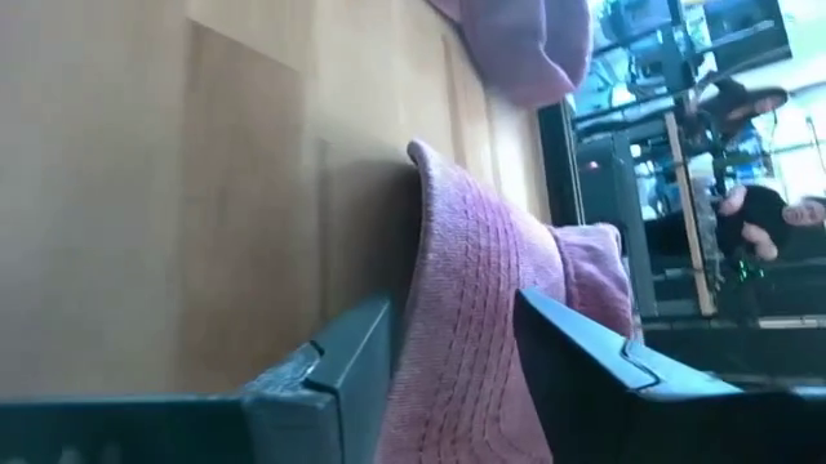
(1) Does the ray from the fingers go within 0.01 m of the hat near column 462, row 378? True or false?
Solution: false
